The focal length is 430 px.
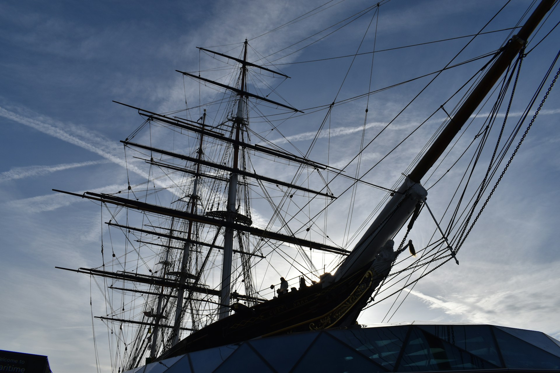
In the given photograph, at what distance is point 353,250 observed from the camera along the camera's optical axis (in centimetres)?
1260

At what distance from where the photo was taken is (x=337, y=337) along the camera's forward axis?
22.7ft

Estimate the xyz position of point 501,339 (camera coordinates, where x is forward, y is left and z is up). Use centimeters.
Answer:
(681, -347, -240)

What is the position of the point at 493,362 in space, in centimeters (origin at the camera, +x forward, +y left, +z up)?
(633, -312, -257)

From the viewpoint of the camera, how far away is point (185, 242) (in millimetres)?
38125

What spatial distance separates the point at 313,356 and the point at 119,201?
18.2 m

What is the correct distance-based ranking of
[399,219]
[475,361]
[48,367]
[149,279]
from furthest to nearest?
[149,279] → [399,219] → [48,367] → [475,361]

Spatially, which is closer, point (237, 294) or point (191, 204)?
point (237, 294)

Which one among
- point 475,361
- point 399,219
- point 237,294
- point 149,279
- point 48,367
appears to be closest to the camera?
point 475,361

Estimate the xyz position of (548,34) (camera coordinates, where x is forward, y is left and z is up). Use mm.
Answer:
(8727, -5410, 3068)

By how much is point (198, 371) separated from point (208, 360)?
0.29 metres

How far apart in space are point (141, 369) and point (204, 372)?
3411 mm

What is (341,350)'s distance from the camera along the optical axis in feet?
21.9

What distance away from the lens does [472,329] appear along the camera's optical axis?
7035 millimetres

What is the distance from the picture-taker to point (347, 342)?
680cm

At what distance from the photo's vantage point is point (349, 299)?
11992 mm

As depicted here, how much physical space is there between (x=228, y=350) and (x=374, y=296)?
218 inches

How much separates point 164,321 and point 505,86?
120 feet

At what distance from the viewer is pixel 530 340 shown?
22.8 ft

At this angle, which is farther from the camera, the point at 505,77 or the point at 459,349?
the point at 505,77

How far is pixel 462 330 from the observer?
277 inches

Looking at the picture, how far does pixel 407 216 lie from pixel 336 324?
356 cm

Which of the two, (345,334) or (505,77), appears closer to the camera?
(345,334)
